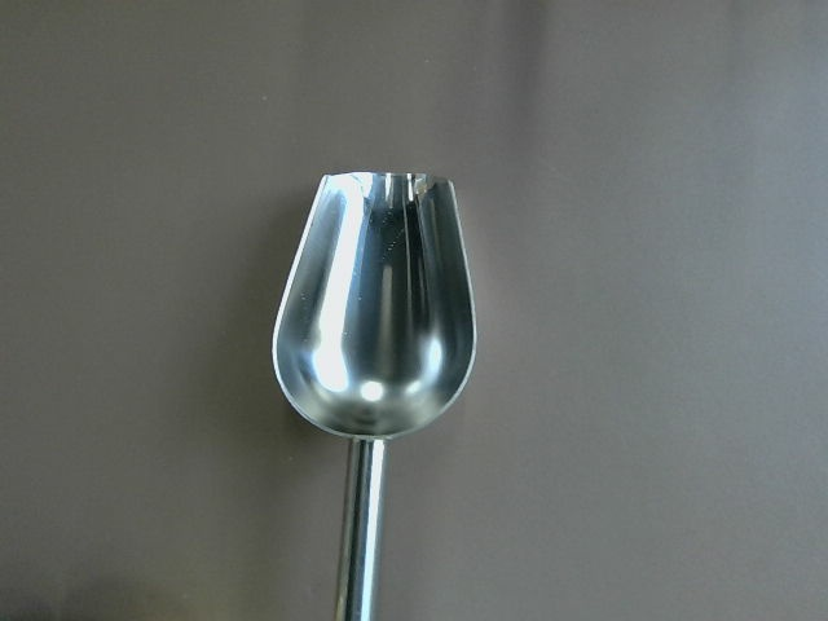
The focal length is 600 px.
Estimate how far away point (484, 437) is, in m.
0.313
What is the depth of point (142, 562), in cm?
31.8
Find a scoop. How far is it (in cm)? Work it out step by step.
Position in the image: (375, 335)
Edges: (286, 396), (456, 396)
Span in the image = 456 - 286 = 170 px
Actual span ≈ 7.6 cm
Depth = focal length · actual span / span in the image = 600 · 7.6 / 170 = 26.8 cm
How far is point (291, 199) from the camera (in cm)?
33.4
